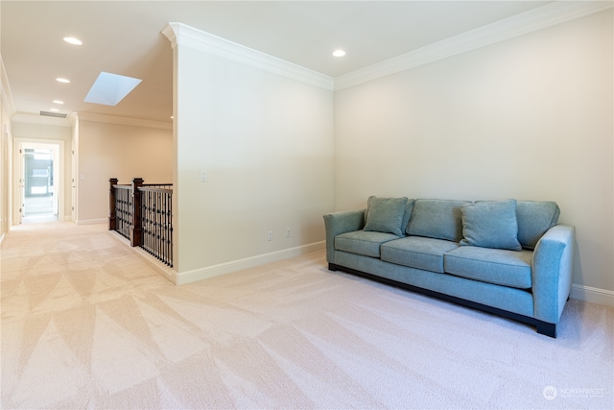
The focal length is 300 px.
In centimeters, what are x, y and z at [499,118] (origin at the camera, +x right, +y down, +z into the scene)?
(193, -87, 304)

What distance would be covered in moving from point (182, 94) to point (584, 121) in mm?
3668

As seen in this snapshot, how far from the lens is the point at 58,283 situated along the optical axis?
3096 mm

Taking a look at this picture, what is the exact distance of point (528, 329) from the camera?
2.16m

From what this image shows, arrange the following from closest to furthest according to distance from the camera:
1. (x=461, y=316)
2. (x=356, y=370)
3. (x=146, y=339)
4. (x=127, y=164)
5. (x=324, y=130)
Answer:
(x=356, y=370) → (x=146, y=339) → (x=461, y=316) → (x=324, y=130) → (x=127, y=164)

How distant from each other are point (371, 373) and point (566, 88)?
2.93 m

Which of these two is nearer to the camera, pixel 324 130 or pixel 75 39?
pixel 75 39

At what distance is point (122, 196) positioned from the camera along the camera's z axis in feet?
18.6

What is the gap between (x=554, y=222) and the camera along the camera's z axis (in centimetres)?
257

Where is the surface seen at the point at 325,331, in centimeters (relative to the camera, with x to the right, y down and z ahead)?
(13, 89, 214)

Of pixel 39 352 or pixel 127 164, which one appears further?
pixel 127 164

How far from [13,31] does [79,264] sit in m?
2.60

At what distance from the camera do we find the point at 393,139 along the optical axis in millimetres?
3896

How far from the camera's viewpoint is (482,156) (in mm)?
3164

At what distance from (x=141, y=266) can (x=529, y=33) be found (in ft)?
15.9

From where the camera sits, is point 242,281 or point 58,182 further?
point 58,182

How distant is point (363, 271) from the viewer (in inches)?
125

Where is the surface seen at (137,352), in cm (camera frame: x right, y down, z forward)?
(-104, 91, 186)

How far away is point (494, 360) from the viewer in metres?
1.79

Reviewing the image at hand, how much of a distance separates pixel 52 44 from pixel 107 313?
3020 mm

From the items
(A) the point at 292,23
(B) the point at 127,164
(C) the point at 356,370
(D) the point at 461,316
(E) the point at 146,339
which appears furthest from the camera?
(B) the point at 127,164

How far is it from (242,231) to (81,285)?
5.52ft

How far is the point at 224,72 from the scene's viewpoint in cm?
336
